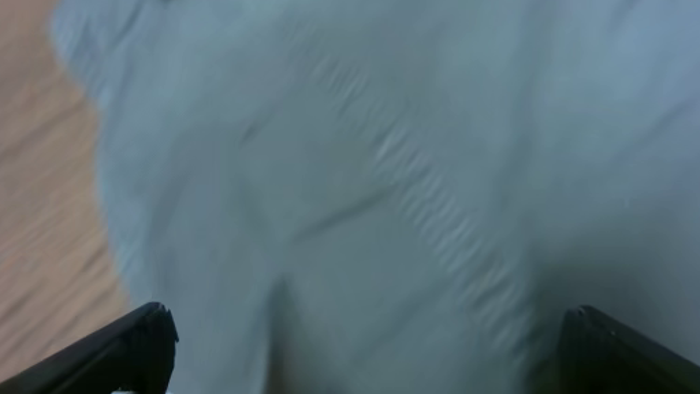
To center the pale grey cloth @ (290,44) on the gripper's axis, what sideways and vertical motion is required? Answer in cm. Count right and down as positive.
-3.0, -4.3

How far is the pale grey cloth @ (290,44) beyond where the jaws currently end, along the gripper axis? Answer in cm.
10.2

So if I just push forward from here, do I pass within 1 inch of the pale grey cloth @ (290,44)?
Nope

